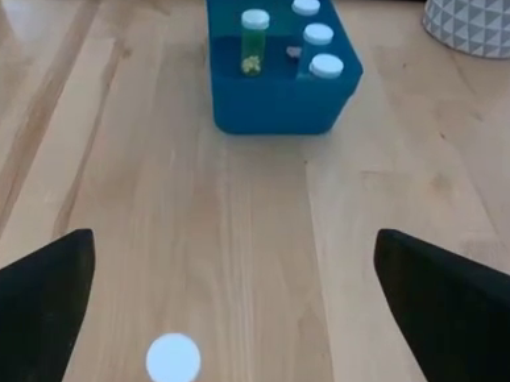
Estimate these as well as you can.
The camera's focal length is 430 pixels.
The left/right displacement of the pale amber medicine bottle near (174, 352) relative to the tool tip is 2.0 cm to the left.
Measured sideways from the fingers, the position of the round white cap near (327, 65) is 10.0 cm to the right.
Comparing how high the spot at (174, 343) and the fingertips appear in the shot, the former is lower.
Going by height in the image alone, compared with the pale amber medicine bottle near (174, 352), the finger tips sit higher.
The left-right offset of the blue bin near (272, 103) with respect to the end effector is 5.4 cm to the right.
